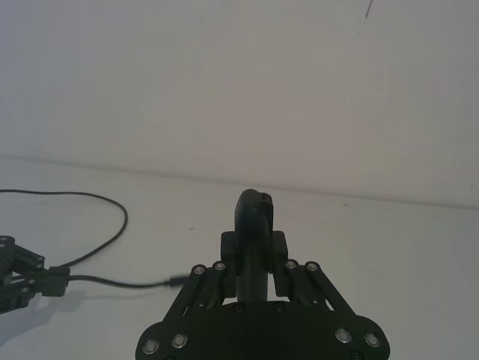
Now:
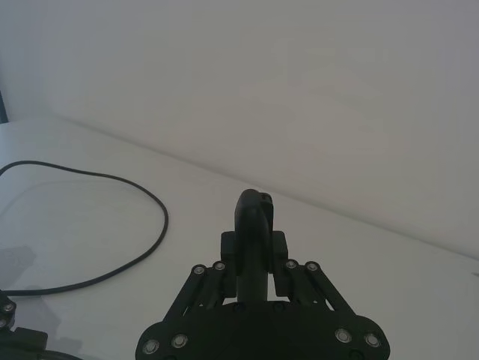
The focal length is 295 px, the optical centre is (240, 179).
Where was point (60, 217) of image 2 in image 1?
[39, 226]
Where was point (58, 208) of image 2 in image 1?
[34, 221]
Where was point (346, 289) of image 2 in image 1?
hidden
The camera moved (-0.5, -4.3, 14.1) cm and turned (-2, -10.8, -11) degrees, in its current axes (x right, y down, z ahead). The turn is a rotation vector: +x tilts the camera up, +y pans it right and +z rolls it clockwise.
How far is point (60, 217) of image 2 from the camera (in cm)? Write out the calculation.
Match in image 1: (39, 226)
Lens distortion: small
With the camera's turn undone = (39, 226) rotated by (2, 10.8, 11) degrees = (108, 181)
Parallax in x = 108 − 60 = 48 px
Pixels from centre = 108 − 240 = -132 px
Depth = (focal length × move right − pixels from centre × move ahead) ÷ parallax = (295 × (-0.5) − (-132) × 14.1) ÷ 48 = (-147.5 − (-1861.2)) ÷ 48 = 1713.7 ÷ 48 = 35.7 cm
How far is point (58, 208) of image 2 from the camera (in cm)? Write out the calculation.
Match in image 1: (34, 221)
Lens distortion: small
With the camera's turn undone = (34, 221) rotated by (2, 10.8, 11) degrees = (105, 176)
Parallax in x = 105 − 58 = 47 px
Pixels from centre = 105 − 240 = -135 px
Depth = (focal length × move right − pixels from centre × move ahead) ÷ parallax = (295 × (-0.5) − (-135) × 14.1) ÷ 47 = (-147.5 − (-1903.5)) ÷ 47 = 1756 ÷ 47 = 37.4 cm
